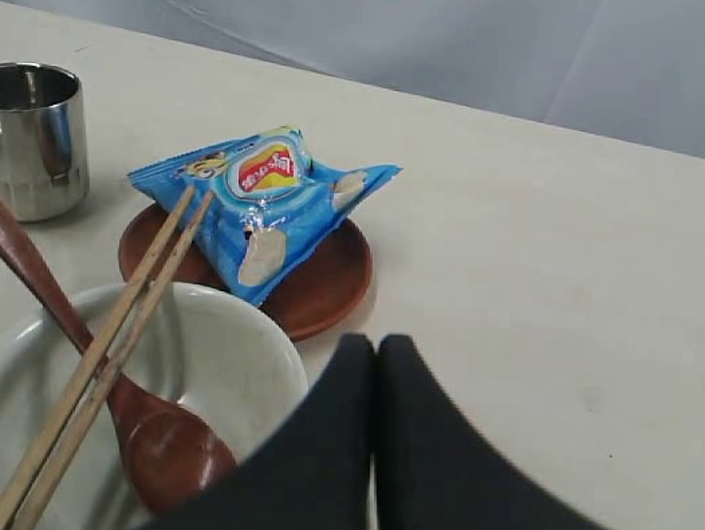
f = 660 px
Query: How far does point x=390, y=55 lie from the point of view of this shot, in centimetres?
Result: Maybe 90.2 cm.
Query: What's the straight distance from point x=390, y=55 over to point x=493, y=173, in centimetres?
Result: Estimated: 40.5 cm.
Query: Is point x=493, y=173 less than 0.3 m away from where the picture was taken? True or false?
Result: False
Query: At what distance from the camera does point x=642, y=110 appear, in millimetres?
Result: 841 mm from the camera.
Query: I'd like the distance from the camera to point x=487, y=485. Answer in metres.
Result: Roughly 0.072 m from the viewpoint.
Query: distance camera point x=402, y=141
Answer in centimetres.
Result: I'd say 58.4 cm.
